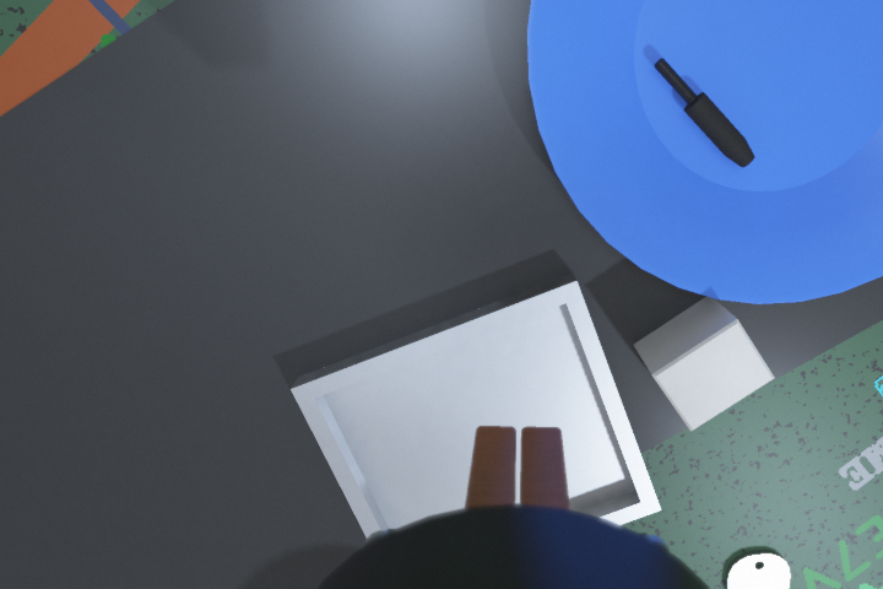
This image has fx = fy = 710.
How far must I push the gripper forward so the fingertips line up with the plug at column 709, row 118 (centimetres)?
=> 10.5 cm
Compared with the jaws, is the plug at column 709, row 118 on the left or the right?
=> Right
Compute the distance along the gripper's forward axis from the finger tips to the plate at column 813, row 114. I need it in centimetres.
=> 11.6 cm
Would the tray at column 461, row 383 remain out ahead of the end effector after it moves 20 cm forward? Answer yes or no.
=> No
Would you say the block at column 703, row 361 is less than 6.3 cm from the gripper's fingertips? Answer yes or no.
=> No
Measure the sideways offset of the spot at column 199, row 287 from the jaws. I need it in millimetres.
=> 114 mm to the left
